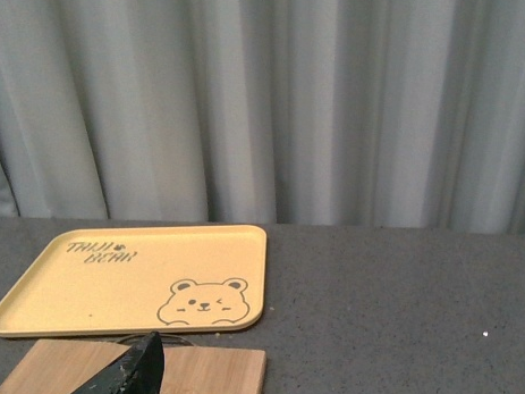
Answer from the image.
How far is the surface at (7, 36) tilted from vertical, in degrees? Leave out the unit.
4

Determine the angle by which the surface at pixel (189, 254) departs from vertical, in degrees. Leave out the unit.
89

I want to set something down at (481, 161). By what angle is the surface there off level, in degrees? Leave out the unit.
89

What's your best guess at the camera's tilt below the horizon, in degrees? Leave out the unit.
24

